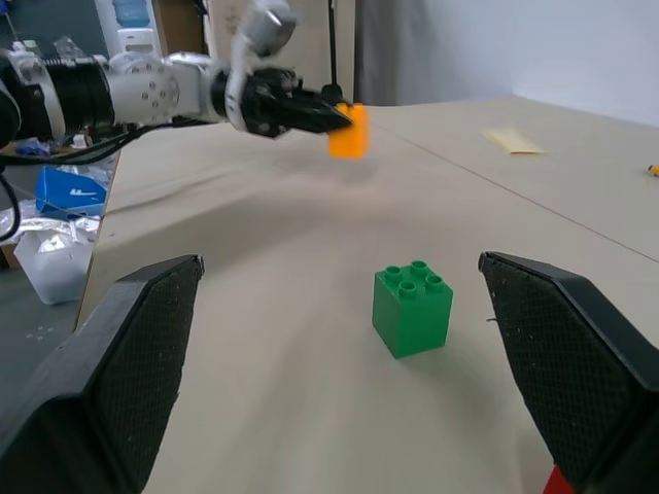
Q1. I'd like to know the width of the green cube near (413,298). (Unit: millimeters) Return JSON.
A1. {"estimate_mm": 43}

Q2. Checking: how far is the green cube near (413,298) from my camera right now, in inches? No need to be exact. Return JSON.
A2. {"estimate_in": 8}

